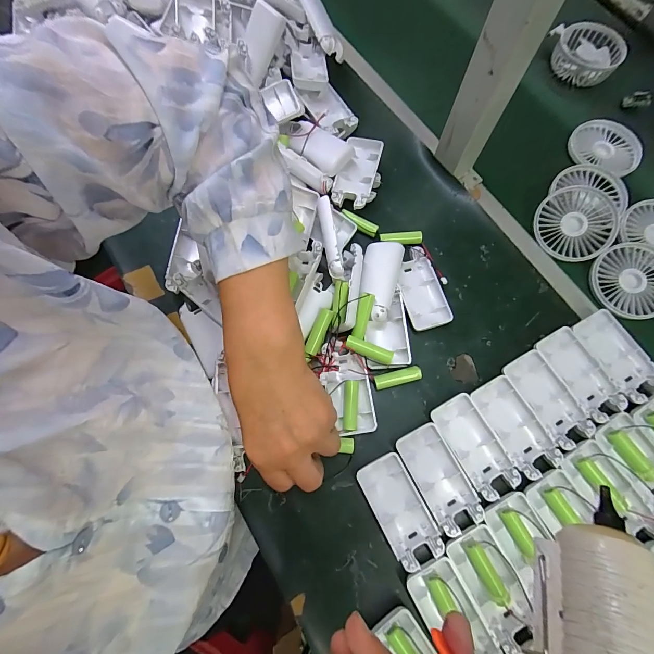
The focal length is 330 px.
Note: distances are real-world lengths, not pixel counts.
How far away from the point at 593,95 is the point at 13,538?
0.765 m

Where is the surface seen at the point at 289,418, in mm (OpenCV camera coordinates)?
(-29, 71, 255)

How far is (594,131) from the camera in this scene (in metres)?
0.448

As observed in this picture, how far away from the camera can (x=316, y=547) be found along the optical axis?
0.313 metres

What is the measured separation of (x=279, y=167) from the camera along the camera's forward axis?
0.824ft

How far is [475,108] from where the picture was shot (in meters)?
0.341

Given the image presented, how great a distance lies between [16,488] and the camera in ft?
0.502

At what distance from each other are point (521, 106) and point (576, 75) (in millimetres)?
92

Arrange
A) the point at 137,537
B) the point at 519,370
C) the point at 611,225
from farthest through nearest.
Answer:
the point at 611,225 → the point at 519,370 → the point at 137,537

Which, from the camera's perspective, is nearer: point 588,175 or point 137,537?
point 137,537

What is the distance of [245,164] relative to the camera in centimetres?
22.7

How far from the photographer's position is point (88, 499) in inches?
7.39

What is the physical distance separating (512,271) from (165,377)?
0.379 metres

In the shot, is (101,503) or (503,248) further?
(503,248)

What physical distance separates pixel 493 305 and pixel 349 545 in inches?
11.58

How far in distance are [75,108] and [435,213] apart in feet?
1.163

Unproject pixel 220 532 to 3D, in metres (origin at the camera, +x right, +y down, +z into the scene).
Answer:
(-0.080, 0.154, 0.245)

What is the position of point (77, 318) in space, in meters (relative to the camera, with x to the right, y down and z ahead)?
(-0.146, -0.005, 0.192)

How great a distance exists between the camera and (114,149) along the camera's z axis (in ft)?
0.605

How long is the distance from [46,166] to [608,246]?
20.42 inches

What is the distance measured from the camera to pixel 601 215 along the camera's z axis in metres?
0.393

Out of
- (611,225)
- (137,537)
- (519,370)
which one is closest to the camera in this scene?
(137,537)
